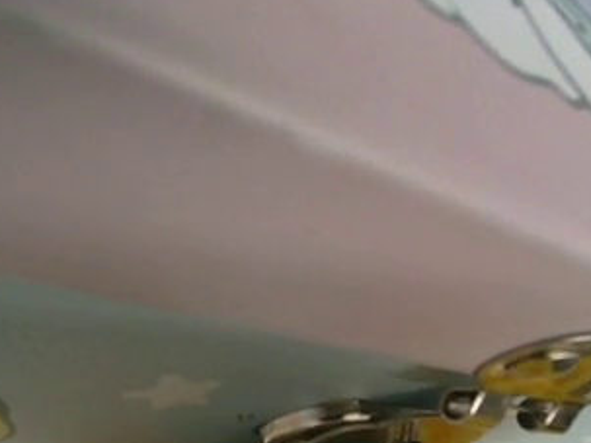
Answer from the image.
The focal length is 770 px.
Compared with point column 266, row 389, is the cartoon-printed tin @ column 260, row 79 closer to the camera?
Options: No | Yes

Yes

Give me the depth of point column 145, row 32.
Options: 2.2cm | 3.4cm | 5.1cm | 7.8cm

3.4cm

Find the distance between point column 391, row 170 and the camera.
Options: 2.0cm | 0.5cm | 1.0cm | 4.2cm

4.2cm

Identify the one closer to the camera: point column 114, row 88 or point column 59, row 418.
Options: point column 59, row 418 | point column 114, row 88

point column 114, row 88

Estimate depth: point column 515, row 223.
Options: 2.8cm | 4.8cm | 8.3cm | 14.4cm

4.8cm

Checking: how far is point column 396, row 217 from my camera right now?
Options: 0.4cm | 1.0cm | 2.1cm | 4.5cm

4.5cm

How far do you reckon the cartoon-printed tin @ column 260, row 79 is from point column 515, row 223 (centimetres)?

2.0cm

